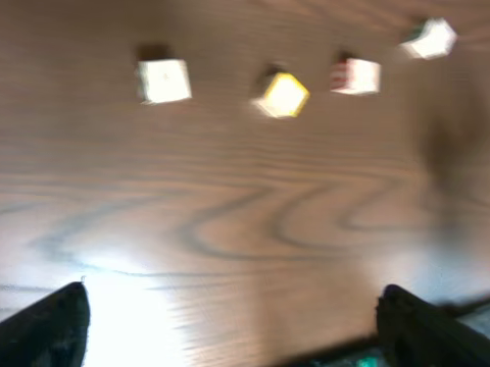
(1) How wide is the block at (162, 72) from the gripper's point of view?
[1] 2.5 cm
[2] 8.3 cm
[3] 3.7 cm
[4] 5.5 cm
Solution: 3
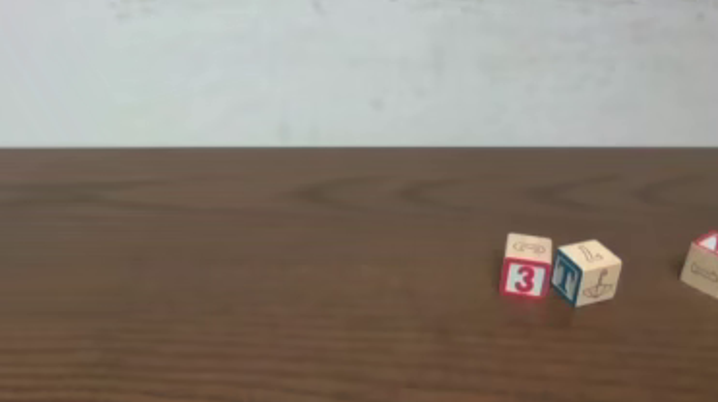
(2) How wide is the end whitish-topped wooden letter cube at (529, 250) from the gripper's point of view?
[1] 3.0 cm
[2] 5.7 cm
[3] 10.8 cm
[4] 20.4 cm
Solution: 1
